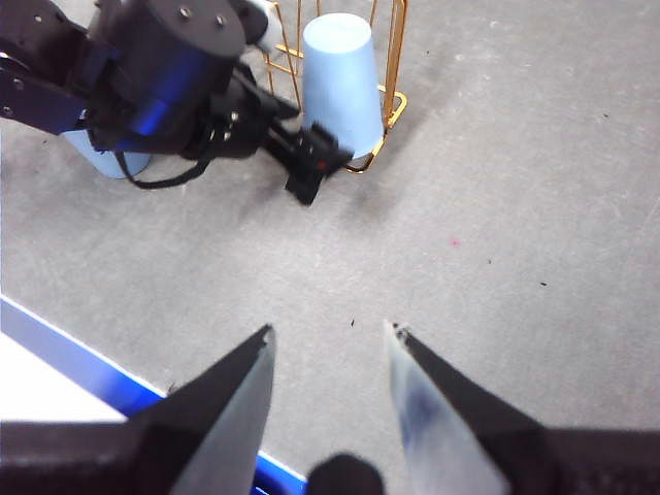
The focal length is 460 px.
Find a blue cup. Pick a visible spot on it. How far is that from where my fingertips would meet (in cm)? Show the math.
Where the fingertips would meet: at (337, 335), depth ≈ 13.4 cm
Blue cup: at (340, 77), depth ≈ 38.5 cm
Ahead = object depth - fingertip depth = 38.5 - 13.4 = 25.1 cm
Right of the fingertips ≈ 0.2 cm
Down from the fingertips ≈ -16.5 cm
Straight-line distance = √(ahead² + right² + down²) = √(25.1² + 0.2² + (-16.5)²) = 30.0 cm
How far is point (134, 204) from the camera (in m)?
0.470
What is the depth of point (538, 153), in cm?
51.3
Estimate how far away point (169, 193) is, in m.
0.478
